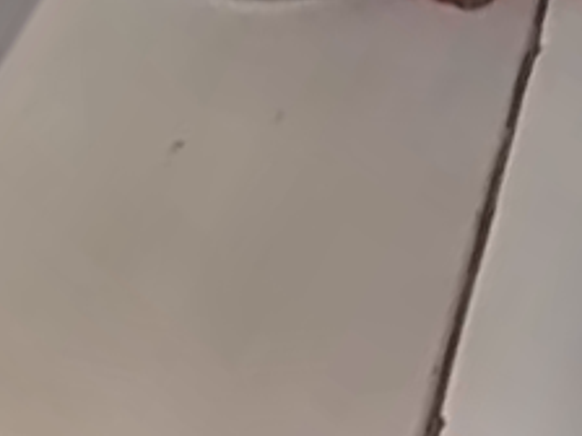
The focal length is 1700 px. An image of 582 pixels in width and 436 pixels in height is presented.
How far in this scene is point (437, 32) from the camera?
367 millimetres

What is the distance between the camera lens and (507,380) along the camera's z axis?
32.0cm

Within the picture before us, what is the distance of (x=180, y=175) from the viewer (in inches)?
13.86

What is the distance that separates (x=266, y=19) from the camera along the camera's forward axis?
36.3cm

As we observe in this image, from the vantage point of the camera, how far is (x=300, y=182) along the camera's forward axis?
0.348m

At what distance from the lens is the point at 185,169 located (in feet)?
1.156

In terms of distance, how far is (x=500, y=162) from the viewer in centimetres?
35.1

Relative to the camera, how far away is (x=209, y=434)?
12.74 inches

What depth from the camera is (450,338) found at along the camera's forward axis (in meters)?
0.325
